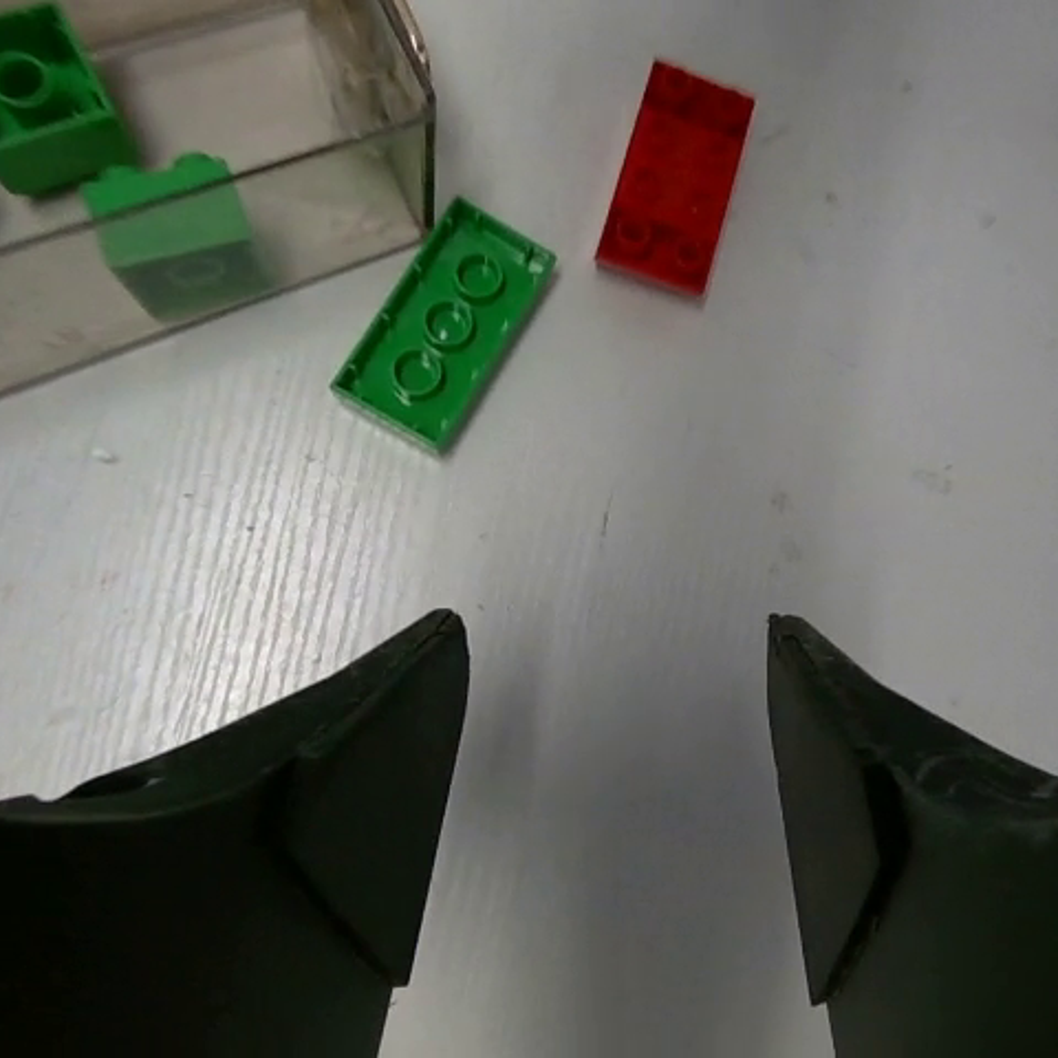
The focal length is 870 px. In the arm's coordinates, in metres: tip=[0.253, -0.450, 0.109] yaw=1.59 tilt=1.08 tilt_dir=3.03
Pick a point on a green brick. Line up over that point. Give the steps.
Green brick: at (173, 225)
Going straight down, the gripper lands at: (551, 655)
Error right in the picture ≈ -0.088 m
Error up in the picture ≈ 0.086 m
Picture right, in the arm's axes = (cos(yaw), sin(yaw)) = (cos(1.59), sin(1.59)) = (-0.019, 1.000)
Picture up, in the arm's axes = (-sin(yaw), cos(yaw)) = (-1.000, -0.019)
Move = error right × picture right + error up × picture up = -0.088 × (-0.019, 1.000) + 0.086 × (-1.000, -0.019) = (-0.084, -0.090) m
Goal = tip + move = (0.253, -0.450) + (-0.084, -0.090) = (0.169, -0.540) m
Distance to move = √((-0.084)² + (-0.090)²) = 0.123 m
Lined up already (within 0.02 m)? 0.123 ≥ 0.02, so no
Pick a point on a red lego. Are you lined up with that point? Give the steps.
Red lego: at (693, 120)
Going straight down, the gripper lands at: (551, 655)
Error right in the picture ≈ 0.033 m
Error up in the picture ≈ 0.149 m
Picture right, in the arm's axes = (cos(yaw), sin(yaw)) = (cos(1.59), sin(1.59)) = (-0.019, 1.000)
Picture up, in the arm's axes = (-sin(yaw), cos(yaw)) = (-1.000, -0.019)
Move = error right × picture right + error up × picture up = 0.033 × (-0.019, 1.000) + 0.149 × (-1.000, -0.019) = (-0.150, 0.030) m
Goal = tip + move = (0.253, -0.450) + (-0.150, 0.030) = (0.103, -0.420) m
Distance to move = √((-0.150)² + 0.030²) = 0.153 m
Lined up (within 0.02 m)? 0.153 ≥ 0.02, so no
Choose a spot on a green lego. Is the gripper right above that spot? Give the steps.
Green lego: at (444, 331)
Going straight down, the gripper lands at: (551, 655)
Error right in the picture ≈ -0.032 m
Error up in the picture ≈ 0.087 m
Picture right, in the arm's axes = (cos(yaw), sin(yaw)) = (cos(1.59), sin(1.59)) = (-0.019, 1.000)
Picture up, in the arm's axes = (-sin(yaw), cos(yaw)) = (-1.000, -0.019)
Move = error right × picture right + error up × picture up = -0.032 × (-0.019, 1.000) + 0.087 × (-1.000, -0.019) = (-0.086, -0.034) m
Goal = tip + move = (0.253, -0.450) + (-0.086, -0.034) = (0.167, -0.484) m
Distance to move = √((-0.086)² + (-0.034)²) = 0.092 m
Lined up (within 0.02 m)? 0.092 ≥ 0.02, so no
